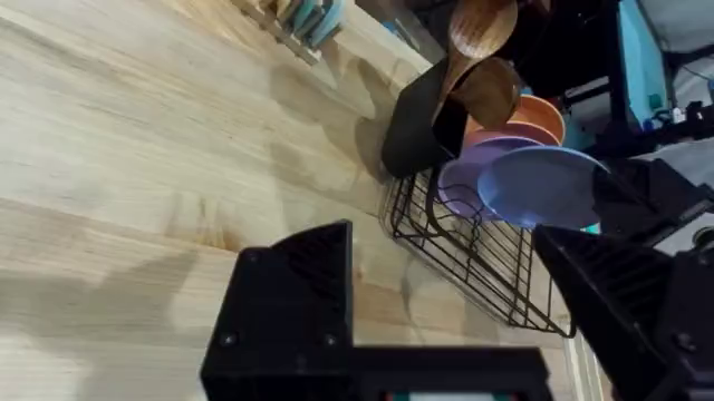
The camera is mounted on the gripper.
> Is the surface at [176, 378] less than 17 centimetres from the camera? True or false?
false
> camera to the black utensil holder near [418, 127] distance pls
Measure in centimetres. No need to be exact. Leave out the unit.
47
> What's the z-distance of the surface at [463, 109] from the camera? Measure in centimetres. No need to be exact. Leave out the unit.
49
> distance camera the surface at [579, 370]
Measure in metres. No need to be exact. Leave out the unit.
0.86
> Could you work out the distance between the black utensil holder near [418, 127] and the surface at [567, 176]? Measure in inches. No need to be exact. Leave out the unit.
9
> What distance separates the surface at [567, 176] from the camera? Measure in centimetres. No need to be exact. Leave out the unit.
54
